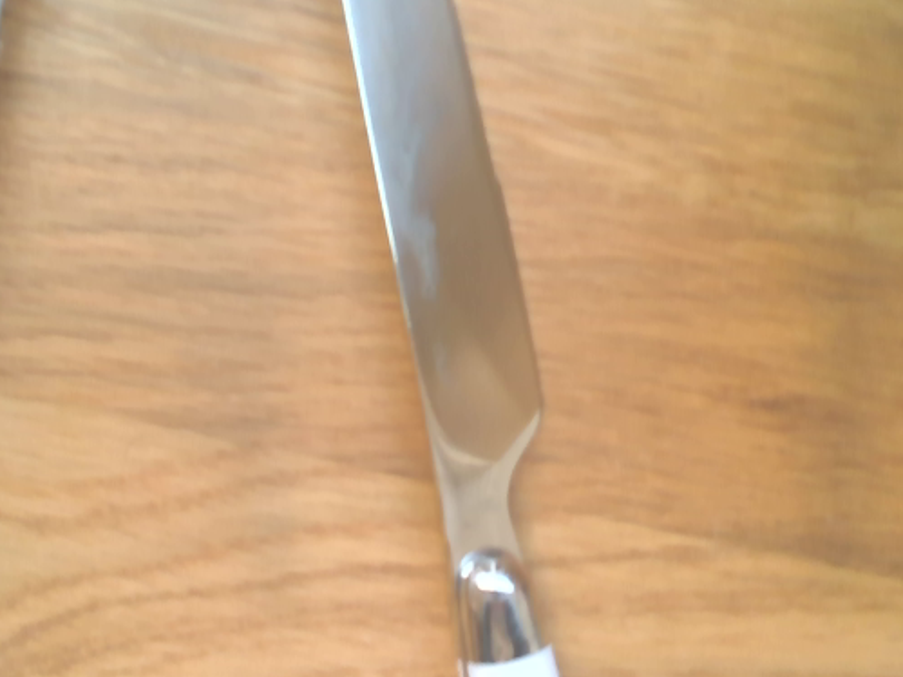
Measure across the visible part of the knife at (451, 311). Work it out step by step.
Actual size: about 1.7 cm
Edge pixels: (408, 319), (524, 299)
Size in pixels = sqrt((524 - 408)^2 + (319 - 299)^2) = 118 px
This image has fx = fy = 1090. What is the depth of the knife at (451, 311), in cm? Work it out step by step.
Distance = focal length * actual size / size in pixels = 1090 * 1.7 / 118 = 15.7 cm
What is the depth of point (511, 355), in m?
0.16
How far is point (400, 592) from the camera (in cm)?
15.8
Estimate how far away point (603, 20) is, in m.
0.16
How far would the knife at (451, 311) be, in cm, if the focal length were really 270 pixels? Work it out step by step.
Distance = focal length * actual size / size in pixels = 270 * 1.7 / 118 = 3.9 cm
